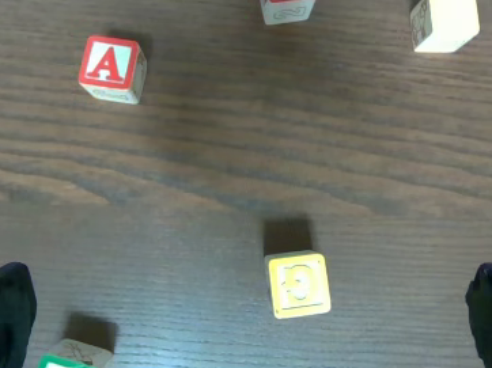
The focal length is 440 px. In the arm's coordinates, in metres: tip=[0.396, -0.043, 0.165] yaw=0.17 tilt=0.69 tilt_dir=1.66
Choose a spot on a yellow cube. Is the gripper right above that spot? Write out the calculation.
Yellow cube: at (298, 284)
Going straight down, the gripper lands at: (225, 256)
Gap right in the image ≈ 0.037 m
Gap up in the image ≈ -0.013 m
Image right, in the arm's axes = (cos(yaw), sin(yaw)) = (cos(0.17), sin(0.17)) = (0.986, 0.169)
Image up, in the arm's axes = (-sin(yaw), cos(yaw)) = (-0.169, 0.986)
Move = gap right × image right + gap up × image up = 0.037 × (0.986, 0.169) + (-0.013) × (-0.169, 0.986) = (0.039, -0.007) m
New position = tip + move = (0.396, -0.043) + (0.039, -0.007) = (0.435, -0.050) m
Distance to move = √(0.039² + (-0.007)²) = 0.040 m
Lined up (within 0.02 m)? 0.040 ≥ 0.02, so no
